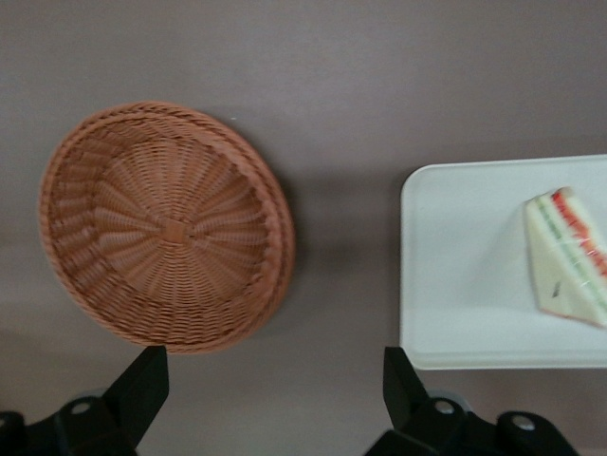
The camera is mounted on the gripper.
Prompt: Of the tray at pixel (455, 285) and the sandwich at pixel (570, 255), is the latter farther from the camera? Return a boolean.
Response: False

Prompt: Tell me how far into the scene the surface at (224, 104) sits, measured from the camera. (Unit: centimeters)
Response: Close to 41.1 cm.

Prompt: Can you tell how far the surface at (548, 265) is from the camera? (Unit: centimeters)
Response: The depth is 41.5 cm.

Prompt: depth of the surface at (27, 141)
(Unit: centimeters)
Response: 44.3 cm from the camera.

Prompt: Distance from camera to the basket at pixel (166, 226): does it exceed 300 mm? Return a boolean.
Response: True

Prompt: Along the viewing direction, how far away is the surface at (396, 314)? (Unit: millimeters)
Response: Approximately 471 mm.

